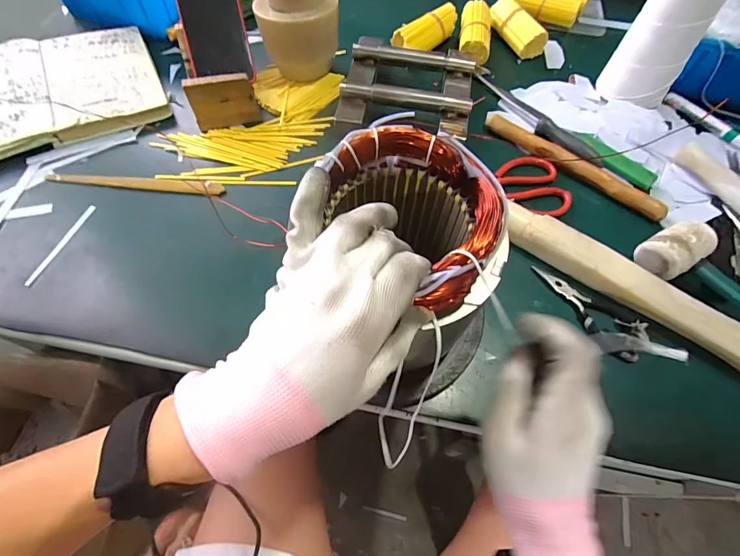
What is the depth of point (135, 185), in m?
0.452
